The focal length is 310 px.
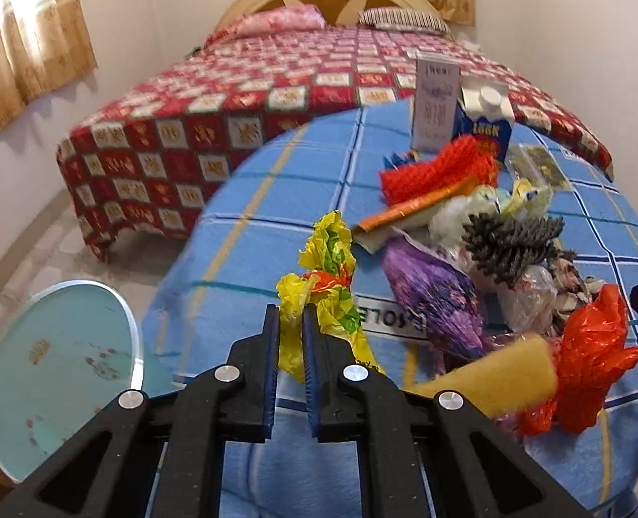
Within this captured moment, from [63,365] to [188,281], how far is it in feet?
0.785

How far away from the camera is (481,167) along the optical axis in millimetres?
275

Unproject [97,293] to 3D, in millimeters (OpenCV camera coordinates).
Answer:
(-216, 38, 249)

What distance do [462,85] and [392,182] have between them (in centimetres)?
18.7

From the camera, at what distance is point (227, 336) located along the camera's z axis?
19.6 cm

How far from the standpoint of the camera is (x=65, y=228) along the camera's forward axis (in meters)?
1.274

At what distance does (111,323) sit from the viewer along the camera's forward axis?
0.283m

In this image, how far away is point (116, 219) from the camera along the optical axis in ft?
2.985

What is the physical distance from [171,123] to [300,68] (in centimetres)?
41.4

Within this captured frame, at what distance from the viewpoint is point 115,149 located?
70.2 centimetres

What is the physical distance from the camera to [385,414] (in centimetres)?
6.4

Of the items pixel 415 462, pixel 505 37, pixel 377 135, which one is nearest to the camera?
pixel 415 462

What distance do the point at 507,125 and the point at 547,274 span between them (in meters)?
0.246

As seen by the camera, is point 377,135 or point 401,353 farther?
point 377,135

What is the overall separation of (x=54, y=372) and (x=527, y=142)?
747mm

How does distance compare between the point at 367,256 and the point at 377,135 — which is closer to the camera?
the point at 367,256

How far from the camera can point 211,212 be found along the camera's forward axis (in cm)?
29.9

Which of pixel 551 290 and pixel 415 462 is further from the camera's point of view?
pixel 551 290

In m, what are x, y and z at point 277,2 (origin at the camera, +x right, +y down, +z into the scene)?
(-0.272, -1.989, 1.788)

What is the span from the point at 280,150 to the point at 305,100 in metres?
0.285

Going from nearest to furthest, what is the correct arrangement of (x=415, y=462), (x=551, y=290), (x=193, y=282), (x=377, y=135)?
(x=415, y=462)
(x=551, y=290)
(x=193, y=282)
(x=377, y=135)

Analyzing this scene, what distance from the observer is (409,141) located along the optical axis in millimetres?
404

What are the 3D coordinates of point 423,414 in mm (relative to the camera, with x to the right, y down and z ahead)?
(28, 40, 70)
